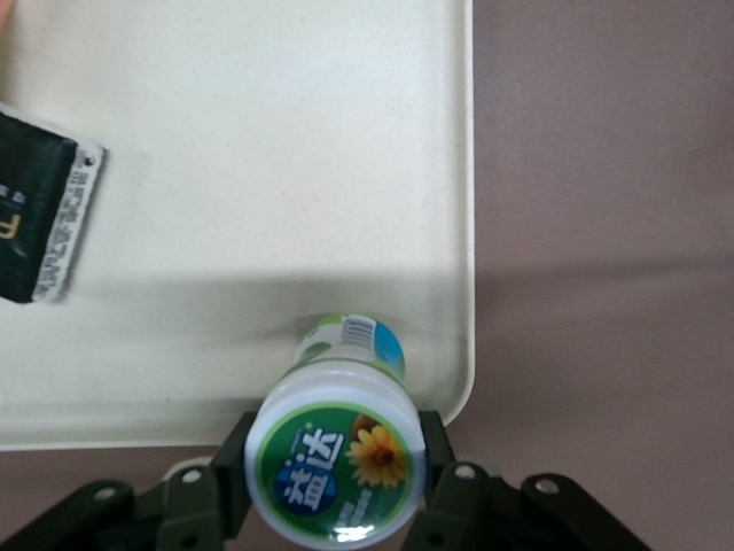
What's the distance from my viewpoint to point x=707, y=163?
A: 4 in
B: 8 in
Answer: B
I want the one farther from the camera, the green gum at pixel x=336, y=455 or point x=237, y=105.
A: point x=237, y=105
B: the green gum at pixel x=336, y=455
Answer: A
the depth at point x=273, y=238?
A: 16 in
B: 6 in
C: 8 in
D: 11 in
Answer: C
If I drew a straight line from the green gum at pixel x=336, y=455 to point x=234, y=365, how long would it be?
A: 2 in
B: 4 in
Answer: B
Point x=606, y=127 is how far from the camera?
A: 8 in
B: 23 in
C: 13 in
Answer: A
What depth would a depth sensor at the camera report for point x=234, y=365?
A: 8 in
B: 4 in
C: 16 in
D: 32 in
Answer: A
Distance of point x=59, y=130 relative to point x=606, y=127?
A: 5 in
B: 2 in
C: 10 in
Answer: C
What distance is point x=198, y=474 from the camera at?
A: 8 in
B: 4 in
Answer: B
